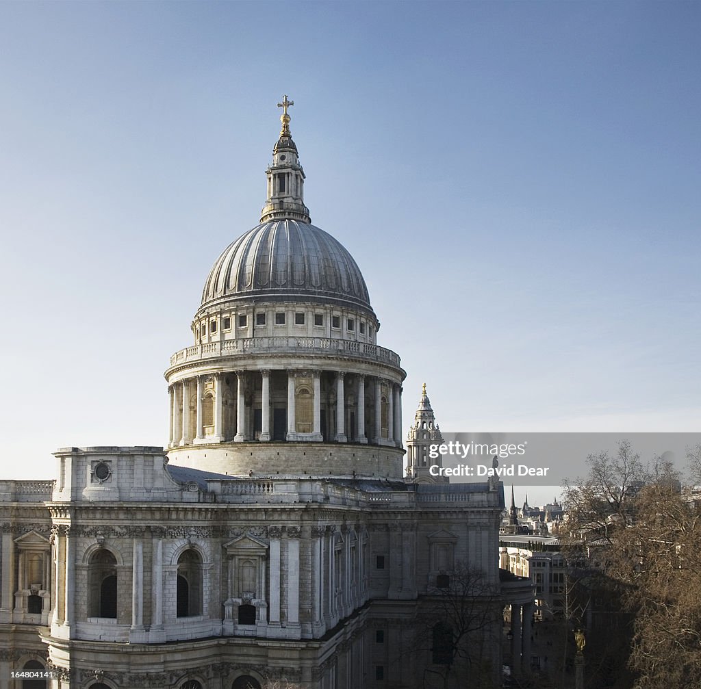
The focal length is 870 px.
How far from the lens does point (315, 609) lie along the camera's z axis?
154 feet

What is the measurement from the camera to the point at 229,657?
156 feet

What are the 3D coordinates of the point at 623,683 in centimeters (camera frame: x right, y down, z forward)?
(1594, 1975, 5081)

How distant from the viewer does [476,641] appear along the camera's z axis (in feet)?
206

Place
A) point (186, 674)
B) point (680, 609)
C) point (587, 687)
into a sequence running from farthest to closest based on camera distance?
point (587, 687), point (186, 674), point (680, 609)

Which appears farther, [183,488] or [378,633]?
[378,633]

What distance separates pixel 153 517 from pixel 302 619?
969 cm

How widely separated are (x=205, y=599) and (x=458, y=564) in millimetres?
22746

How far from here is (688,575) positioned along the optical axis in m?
39.5

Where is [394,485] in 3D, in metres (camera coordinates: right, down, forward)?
(3.59, 11.46, 70.81)

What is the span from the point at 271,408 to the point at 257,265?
12663 millimetres

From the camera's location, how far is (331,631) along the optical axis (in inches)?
1922

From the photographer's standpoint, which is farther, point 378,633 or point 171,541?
point 378,633

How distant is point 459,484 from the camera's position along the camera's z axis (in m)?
68.2

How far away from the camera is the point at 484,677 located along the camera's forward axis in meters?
51.0

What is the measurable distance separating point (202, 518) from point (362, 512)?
15.8m

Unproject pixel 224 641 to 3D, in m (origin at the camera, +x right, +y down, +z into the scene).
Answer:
(-6.82, 16.13, 47.31)

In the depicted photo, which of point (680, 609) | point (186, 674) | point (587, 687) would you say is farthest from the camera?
point (587, 687)

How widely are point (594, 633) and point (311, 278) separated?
1373 inches

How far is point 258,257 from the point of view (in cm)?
7319

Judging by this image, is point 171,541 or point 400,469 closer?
point 171,541

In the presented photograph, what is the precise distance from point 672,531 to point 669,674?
1043 centimetres

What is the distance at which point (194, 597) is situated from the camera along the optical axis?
1892 inches
